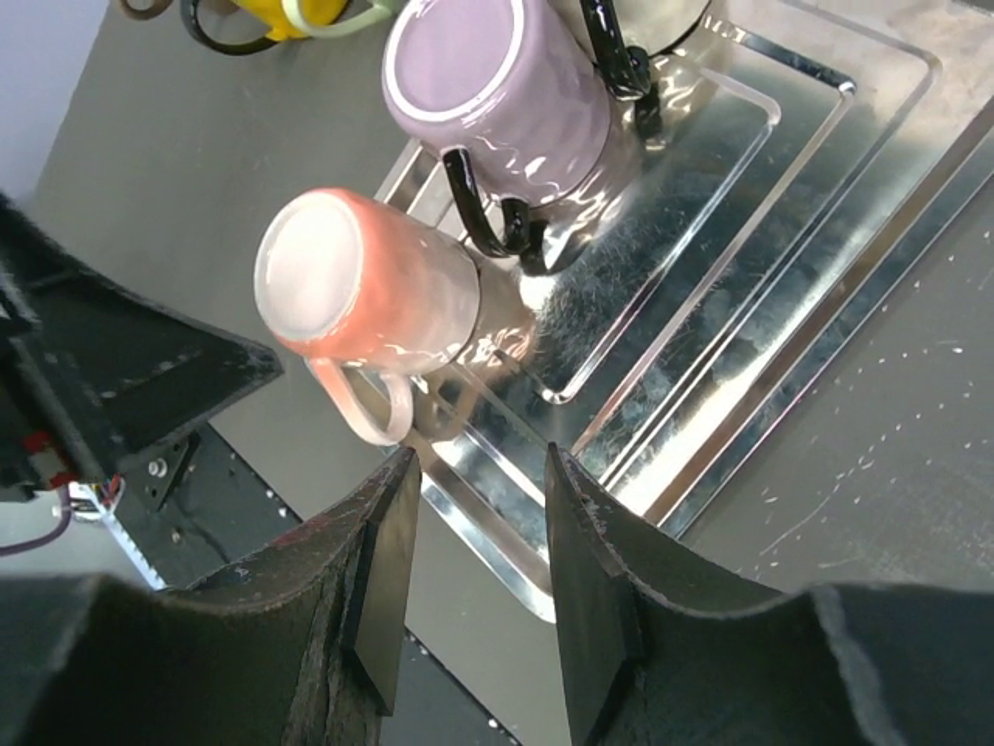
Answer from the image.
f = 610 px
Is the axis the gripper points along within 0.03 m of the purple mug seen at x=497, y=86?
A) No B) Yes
B
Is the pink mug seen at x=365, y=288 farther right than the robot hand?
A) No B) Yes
A
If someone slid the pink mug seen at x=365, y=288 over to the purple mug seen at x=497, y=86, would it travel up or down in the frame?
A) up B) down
A
